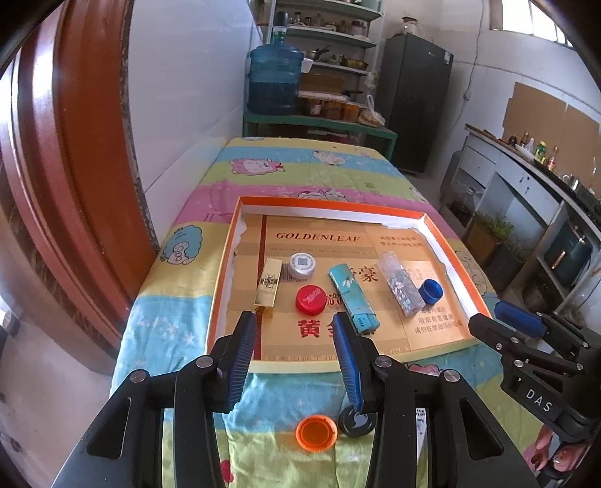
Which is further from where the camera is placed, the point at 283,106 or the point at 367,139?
the point at 367,139

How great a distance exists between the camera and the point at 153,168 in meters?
0.231

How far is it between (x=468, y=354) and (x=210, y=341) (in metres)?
0.267

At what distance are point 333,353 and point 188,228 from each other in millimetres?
244

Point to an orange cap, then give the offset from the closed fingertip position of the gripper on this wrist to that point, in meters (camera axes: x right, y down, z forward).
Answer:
(316, 432), offset (0.015, 0.097, 0.008)

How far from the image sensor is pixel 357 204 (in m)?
0.327

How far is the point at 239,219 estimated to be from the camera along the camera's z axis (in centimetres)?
30.5

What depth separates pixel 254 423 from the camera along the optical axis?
0.141m

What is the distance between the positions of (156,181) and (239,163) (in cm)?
27.2

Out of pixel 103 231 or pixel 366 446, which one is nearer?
pixel 366 446

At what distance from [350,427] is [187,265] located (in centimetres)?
23.2

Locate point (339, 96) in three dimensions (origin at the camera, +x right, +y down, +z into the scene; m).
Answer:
(0.227, -0.837, 0.982)

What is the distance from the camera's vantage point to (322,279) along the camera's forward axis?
0.828 ft

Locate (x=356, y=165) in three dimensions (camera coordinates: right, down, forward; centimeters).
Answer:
(15.6, -23.7, 55.4)

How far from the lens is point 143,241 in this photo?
230mm

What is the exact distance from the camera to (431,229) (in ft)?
1.056

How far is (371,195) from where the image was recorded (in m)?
0.431

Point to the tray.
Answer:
(400,262)

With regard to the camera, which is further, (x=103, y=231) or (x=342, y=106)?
(x=342, y=106)
